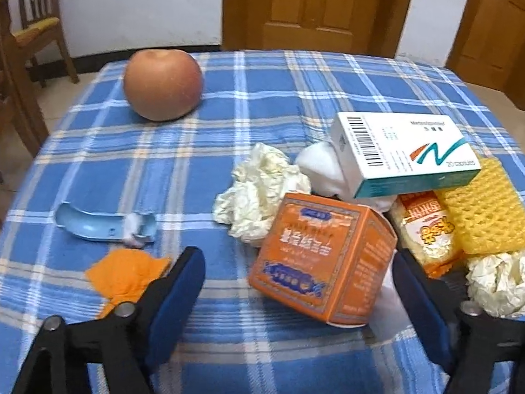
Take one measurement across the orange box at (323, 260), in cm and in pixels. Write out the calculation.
Physical size ≈ 4.6 cm
Edge pixels: (301, 311), (348, 203)
Size in pixels = √((348 − 301)² + (311 − 203)²) = 118 px
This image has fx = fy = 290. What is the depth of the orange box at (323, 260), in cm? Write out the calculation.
Distance from the camera = focal length × physical size / size in pixels = 290 × 4.6 / 118 = 11.3 cm
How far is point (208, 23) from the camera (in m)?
1.292
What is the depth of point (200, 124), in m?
0.241
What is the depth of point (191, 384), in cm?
10.6
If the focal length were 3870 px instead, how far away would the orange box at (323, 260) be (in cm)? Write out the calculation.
Distance from the camera = focal length × physical size / size in pixels = 3870 × 4.6 / 118 = 150.9 cm
